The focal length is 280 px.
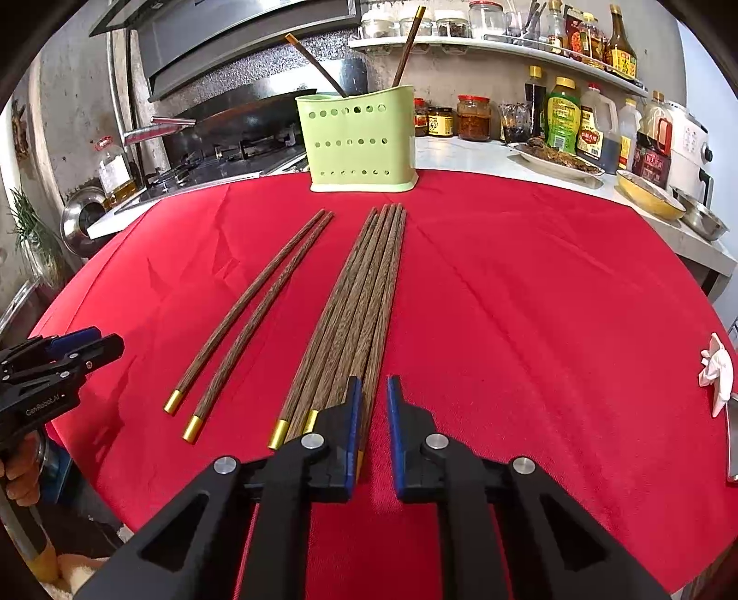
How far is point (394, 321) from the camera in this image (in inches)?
6.82

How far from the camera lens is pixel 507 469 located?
0.199ft

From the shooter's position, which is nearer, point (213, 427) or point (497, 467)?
point (497, 467)

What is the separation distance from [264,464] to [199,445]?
0.086m

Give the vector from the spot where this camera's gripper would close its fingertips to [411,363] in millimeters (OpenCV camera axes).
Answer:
(20, -11, 21)

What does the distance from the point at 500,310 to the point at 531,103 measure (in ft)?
2.413

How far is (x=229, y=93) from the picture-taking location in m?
0.672

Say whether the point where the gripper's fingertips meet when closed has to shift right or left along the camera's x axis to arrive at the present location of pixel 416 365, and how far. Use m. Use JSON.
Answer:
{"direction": "right", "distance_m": 0.022}

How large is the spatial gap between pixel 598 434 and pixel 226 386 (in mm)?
208

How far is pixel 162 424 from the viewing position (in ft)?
0.417

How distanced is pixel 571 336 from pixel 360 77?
0.851m

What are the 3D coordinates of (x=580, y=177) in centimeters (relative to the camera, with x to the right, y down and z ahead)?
(38.5, -25.4, 37.4)

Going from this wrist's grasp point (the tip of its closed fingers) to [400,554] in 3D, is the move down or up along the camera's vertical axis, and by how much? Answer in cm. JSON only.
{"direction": "down", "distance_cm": 5.8}

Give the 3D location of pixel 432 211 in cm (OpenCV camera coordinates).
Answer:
(6.3, -10.9, 27.9)

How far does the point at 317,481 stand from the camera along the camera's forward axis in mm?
62

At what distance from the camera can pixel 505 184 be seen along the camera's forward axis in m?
0.340

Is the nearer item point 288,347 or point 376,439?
point 376,439

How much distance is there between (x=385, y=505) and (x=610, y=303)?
213mm

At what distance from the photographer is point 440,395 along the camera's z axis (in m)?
0.136

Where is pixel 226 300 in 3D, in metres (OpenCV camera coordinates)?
(-0.115, -0.012, 0.203)

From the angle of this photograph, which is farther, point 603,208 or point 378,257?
point 603,208

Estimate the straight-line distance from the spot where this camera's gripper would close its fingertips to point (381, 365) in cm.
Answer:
2.4

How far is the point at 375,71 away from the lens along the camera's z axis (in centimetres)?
58.9

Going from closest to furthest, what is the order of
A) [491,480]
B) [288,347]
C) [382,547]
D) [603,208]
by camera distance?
[491,480] < [382,547] < [288,347] < [603,208]

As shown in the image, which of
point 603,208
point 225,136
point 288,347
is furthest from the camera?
point 225,136

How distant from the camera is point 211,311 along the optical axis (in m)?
0.195

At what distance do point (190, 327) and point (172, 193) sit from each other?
1.940 ft
